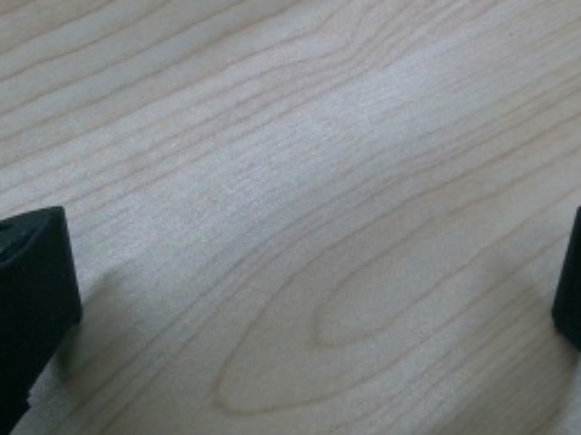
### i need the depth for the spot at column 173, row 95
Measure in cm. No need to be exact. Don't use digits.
twelve centimetres

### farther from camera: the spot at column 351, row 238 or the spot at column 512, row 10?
the spot at column 512, row 10

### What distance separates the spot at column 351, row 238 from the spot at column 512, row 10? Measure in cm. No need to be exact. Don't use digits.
eight centimetres

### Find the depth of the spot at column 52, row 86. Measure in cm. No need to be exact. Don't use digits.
twelve centimetres

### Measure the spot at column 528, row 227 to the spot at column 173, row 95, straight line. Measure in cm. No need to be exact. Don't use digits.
nine centimetres

